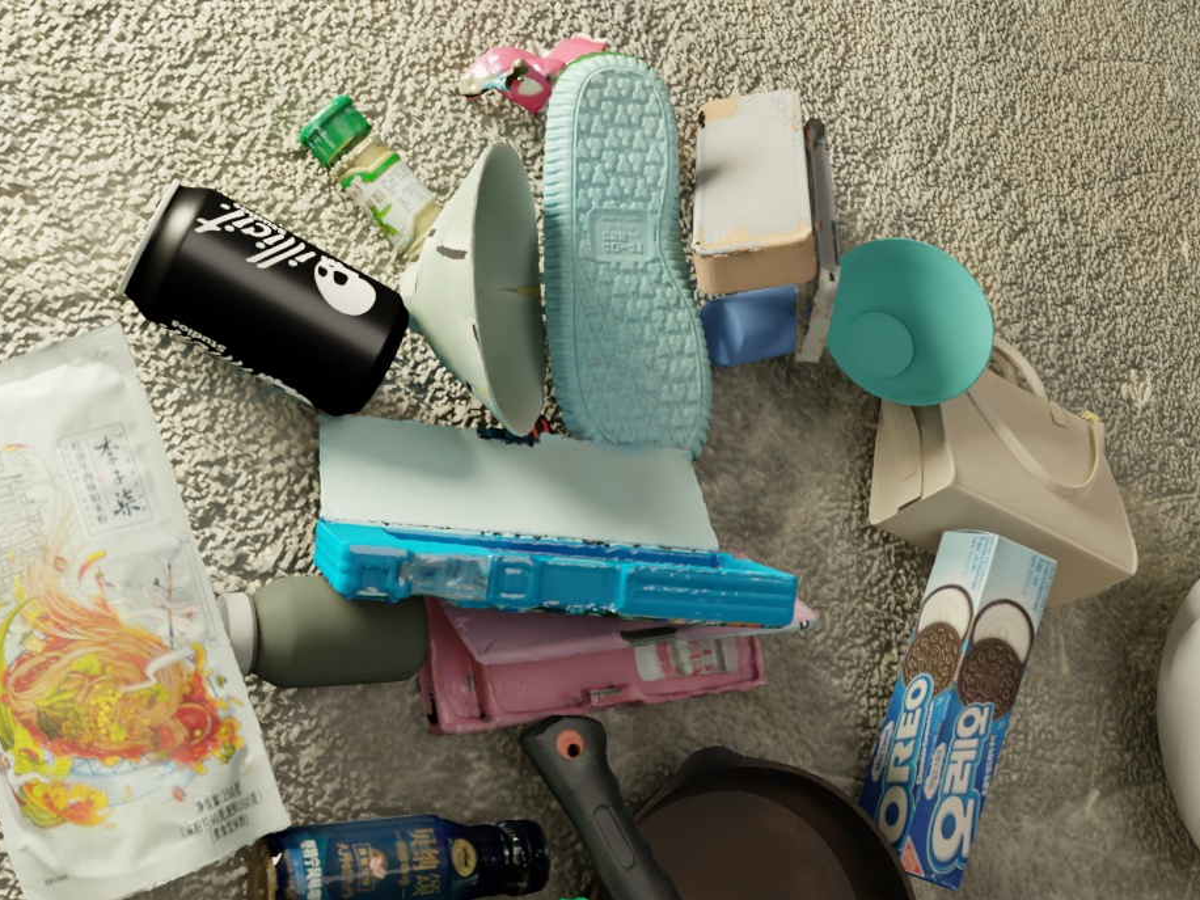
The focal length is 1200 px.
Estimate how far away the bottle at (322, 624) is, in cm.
64.9
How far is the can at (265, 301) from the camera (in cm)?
67.0
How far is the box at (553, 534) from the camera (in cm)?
67.1
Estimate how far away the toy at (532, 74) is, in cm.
80.9
